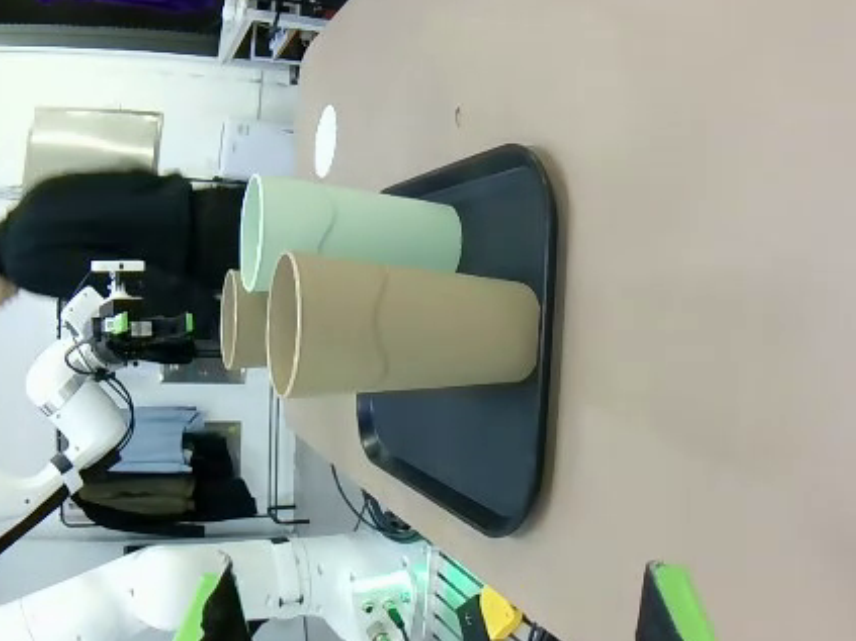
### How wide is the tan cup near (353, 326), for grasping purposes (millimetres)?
70mm or so.

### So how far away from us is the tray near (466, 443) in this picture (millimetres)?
About 546mm.

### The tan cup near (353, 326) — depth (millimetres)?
391mm.

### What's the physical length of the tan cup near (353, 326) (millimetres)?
Somewhere around 168mm.

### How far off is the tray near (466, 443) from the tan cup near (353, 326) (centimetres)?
approx 18.5cm

